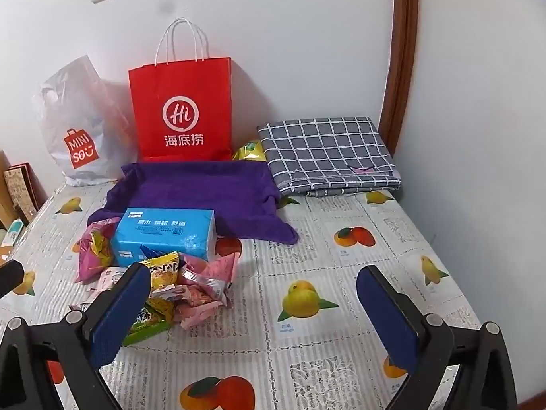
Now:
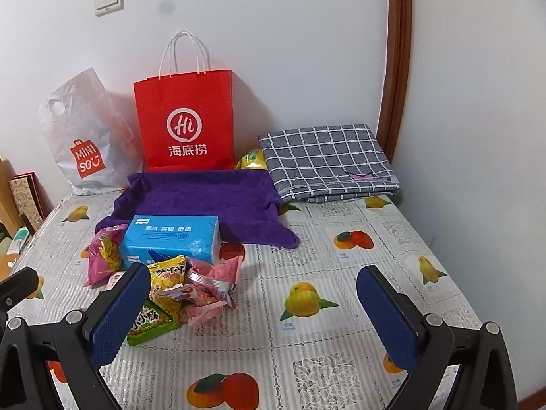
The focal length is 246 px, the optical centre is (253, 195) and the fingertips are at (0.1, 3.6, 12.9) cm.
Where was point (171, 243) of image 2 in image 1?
[164, 238]
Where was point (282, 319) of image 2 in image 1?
[279, 320]
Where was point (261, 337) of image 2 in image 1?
[258, 339]
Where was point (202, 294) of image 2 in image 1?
[196, 293]
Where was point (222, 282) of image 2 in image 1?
[217, 281]
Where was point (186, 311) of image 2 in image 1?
[179, 310]
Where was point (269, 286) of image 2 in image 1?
[266, 284]
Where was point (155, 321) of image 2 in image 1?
[147, 321]
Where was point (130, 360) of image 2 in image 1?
[121, 361]
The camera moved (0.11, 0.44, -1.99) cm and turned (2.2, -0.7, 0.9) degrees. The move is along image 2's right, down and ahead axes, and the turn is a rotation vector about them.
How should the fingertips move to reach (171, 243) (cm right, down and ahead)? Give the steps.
In image 1: (164, 238)
Lens distortion: small
With the camera's turn undone = (164, 238) rotated by (-2.2, 0.7, -0.9) degrees = (167, 249)
Shift in y = 249 − 243 = 6 px, too small to triangulate
Depth by eye ≈ 35.2 cm
Right of the camera ≈ -12.5 cm
Down from the camera ≈ 7.1 cm
From the fingertips = (right, down, depth) − fingertips = (-12.5, 7.1, 35.2) − (0.1, 3.6, 12.9) = (-12.6, 3.5, 22.3) cm
If I closed now, would that point be between the fingertips? no
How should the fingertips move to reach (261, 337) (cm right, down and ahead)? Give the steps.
In image 1: (258, 339)
Lens distortion: noticeable, but triangulation still works here
With the camera's turn undone = (258, 339) rotated by (-2.2, 0.7, -0.9) degrees = (264, 352)
Shift in y = 352 − 337 = 15 px
Pixels from centre = 352 − 195 = 157 px
Depth = (focal length × move down − pixels from centre × move ahead) / shift = (246 × 0.44 − 157 × (-1.99)) / 15 = (108.24 − (-312.43)) / 15 = 420.67 / 15 = 28.0 cm
Right of the camera ≈ 1.1 cm
Down from the camera ≈ 18.3 cm
From the fingertips = (right, down, depth) − fingertips = (1.1, 18.3, 28.0) − (0.1, 3.6, 12.9) = (1.0, 14.7, 15.1) cm
If I closed now, would that point be between the fingertips? no
